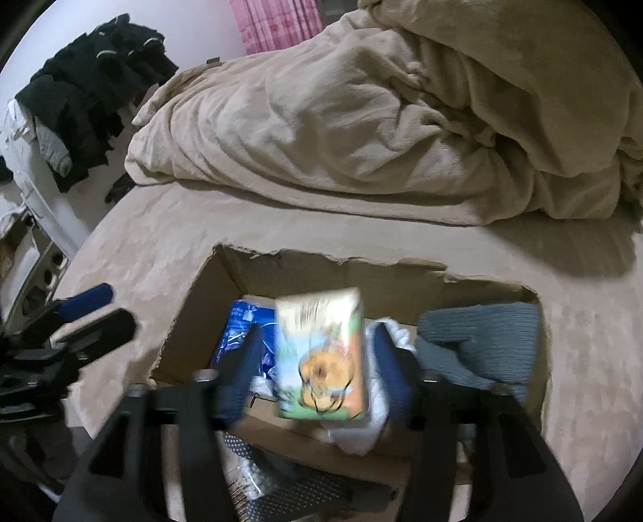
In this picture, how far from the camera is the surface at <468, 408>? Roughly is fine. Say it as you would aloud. fifty-eight millimetres
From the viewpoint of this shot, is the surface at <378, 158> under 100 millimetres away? no
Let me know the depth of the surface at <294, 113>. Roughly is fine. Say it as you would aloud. two hundred thirty-five millimetres
